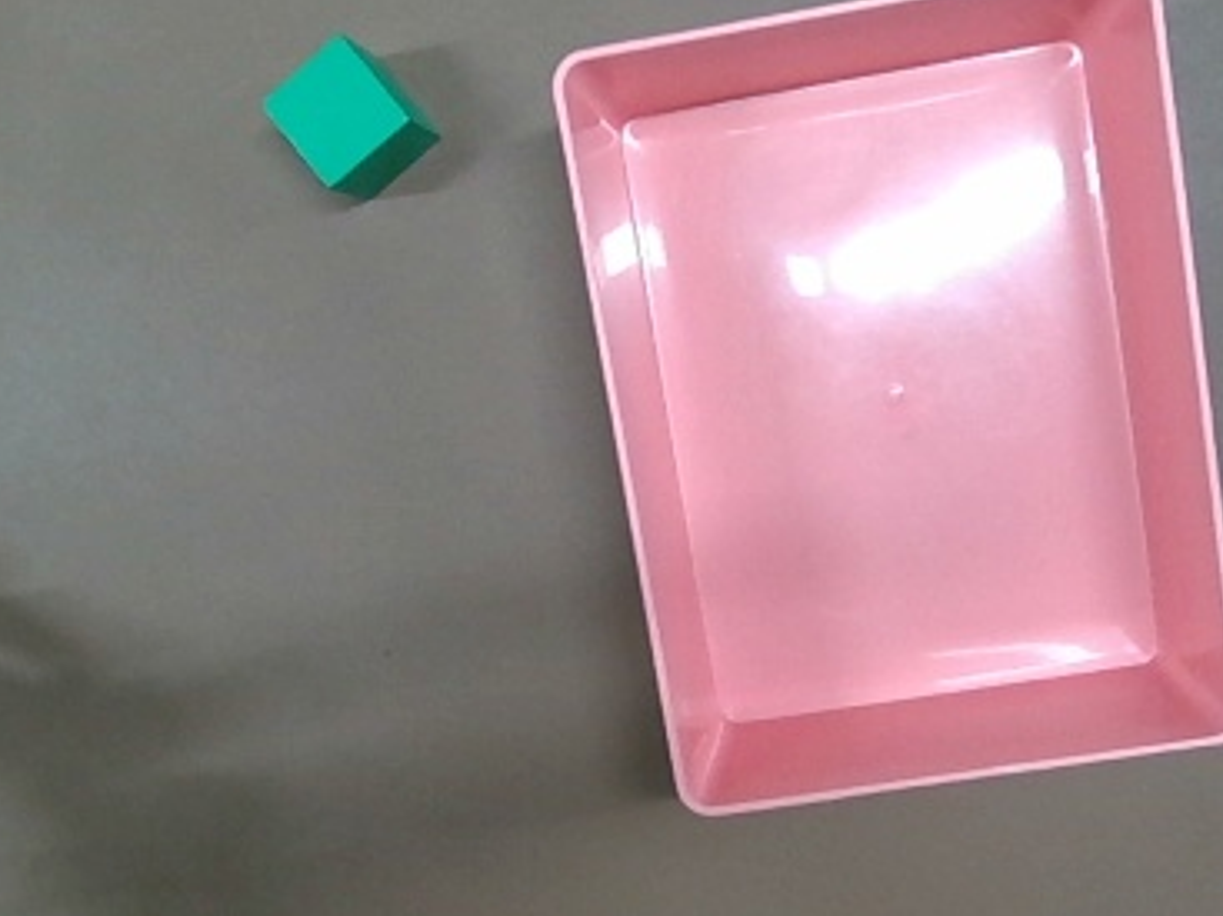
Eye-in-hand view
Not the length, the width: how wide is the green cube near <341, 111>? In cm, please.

6.0

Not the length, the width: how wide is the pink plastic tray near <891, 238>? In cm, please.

24.4

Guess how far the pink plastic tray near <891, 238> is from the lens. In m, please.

0.608

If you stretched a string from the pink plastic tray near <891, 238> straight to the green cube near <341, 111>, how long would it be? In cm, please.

25.4

